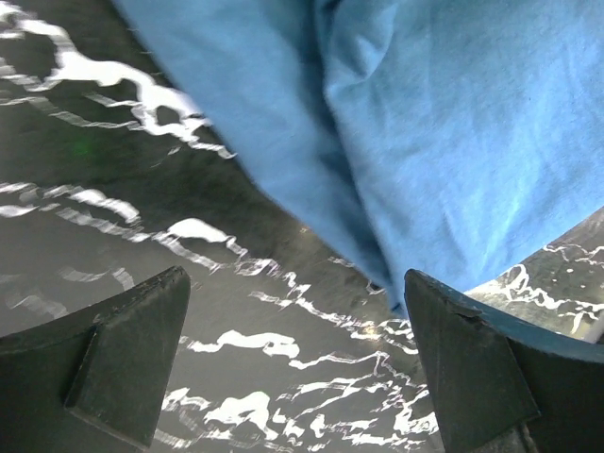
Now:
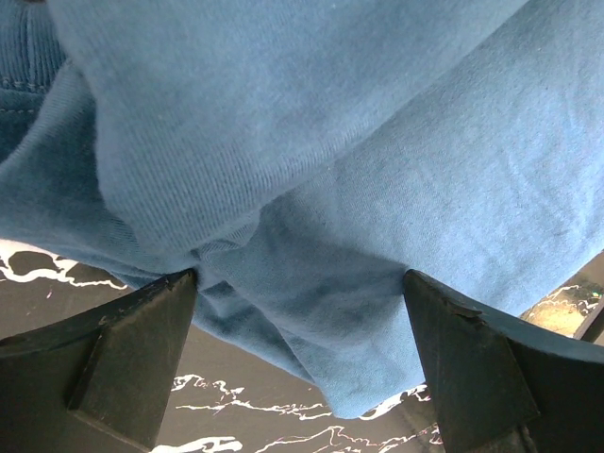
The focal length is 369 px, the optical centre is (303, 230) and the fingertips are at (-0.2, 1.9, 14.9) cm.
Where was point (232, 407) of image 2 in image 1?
[295, 307]
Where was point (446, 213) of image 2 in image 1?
[519, 103]
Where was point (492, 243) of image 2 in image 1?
[547, 148]
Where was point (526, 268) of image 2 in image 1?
[576, 177]
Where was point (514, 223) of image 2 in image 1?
[568, 129]
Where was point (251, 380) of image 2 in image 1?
[316, 280]
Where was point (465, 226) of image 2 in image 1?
[531, 122]
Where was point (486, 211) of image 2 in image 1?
[546, 112]
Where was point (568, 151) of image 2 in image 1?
out of view
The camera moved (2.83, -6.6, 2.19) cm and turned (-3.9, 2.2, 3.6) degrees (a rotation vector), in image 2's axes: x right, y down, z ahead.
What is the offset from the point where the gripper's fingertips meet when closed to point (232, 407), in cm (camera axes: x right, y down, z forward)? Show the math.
Match in image 1: (295, 307)
Lens distortion: small
Corrected for the turn = (295, 307) rotated by (3.9, -2.2, -3.6) degrees = (285, 282)
Shift in y = 282 - 407 = -125 px
Pixels from centre = 282 - 230 = 52 px
Depth = (focal length × move down - pixels from centre × move ahead) / shift = (369 × (-6.6) - 52 × 2.19) / (-125) = (-2435.4 - 113.88) / (-125) = -2549.28 / (-125) = 20.4 cm
Right of the camera = (x - centre x) × depth / focal length = (232 - 303) × 20.4 / 369 = -3.9 cm
Down from the camera = (y - centre y) × depth / focal length = (407 - 230) × 20.4 / 369 = 9.8 cm
Offset = (right, down, depth) - fingertips = (-3.9, 9.8, 20.4) - (-0.2, 1.9, 14.9) = (-3.7, 7.9, 5.5) cm
Would closing now pinch that exact spot? no
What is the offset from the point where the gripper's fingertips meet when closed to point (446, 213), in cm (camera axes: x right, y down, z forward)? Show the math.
Match in image 1: (519, 103)
Lens distortion: small
Corrected for the turn = (519, 103) rotated by (3.9, -2.2, -3.6) degrees = (497, 64)
Shift in y = 64 - 213 = -149 px
Pixels from centre = 64 - 230 = -166 px
Depth = (focal length × move down - pixels from centre × move ahead) / shift = (369 × (-6.6) - (-166) × 2.19) / (-149) = (-2435.4 - (-363.54)) / (-149) = -2071.86 / (-149) = 13.9 cm
Right of the camera = (x - centre x) × depth / focal length = (446 - 303) × 13.9 / 369 = 5.4 cm
Down from the camera = (y - centre y) × depth / focal length = (213 - 230) × 13.9 / 369 = -0.6 cm
Offset = (right, down, depth) - fingertips = (5.4, -0.6, 13.9) - (-0.2, 1.9, 14.9) = (5.6, -2.5, -1.0) cm
Would closing now pinch that exact spot? no
